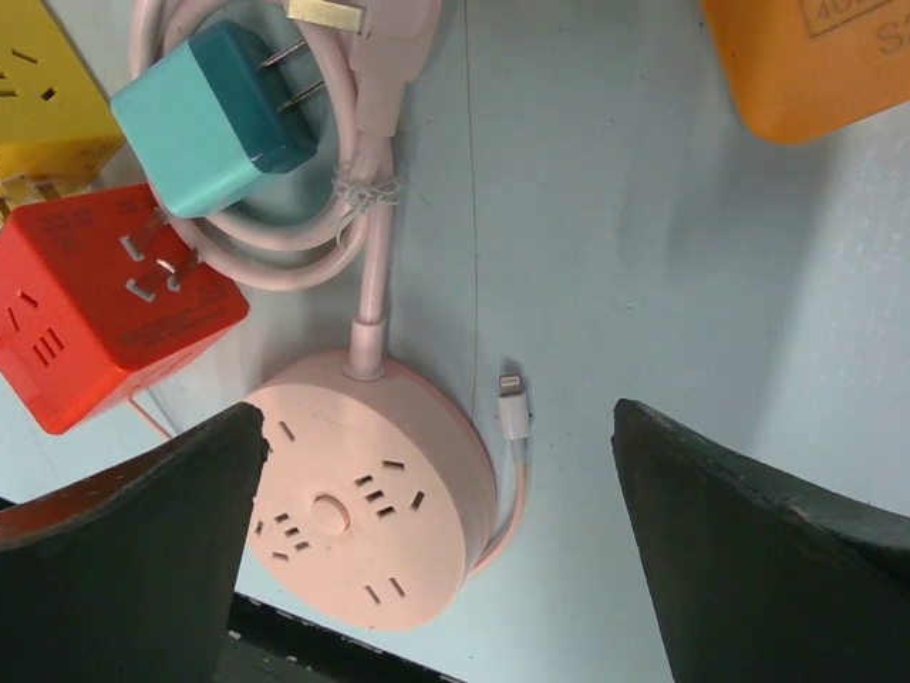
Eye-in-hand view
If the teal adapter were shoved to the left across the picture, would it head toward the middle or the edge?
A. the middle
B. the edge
B.
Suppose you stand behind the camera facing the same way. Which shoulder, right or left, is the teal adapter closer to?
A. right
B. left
B.
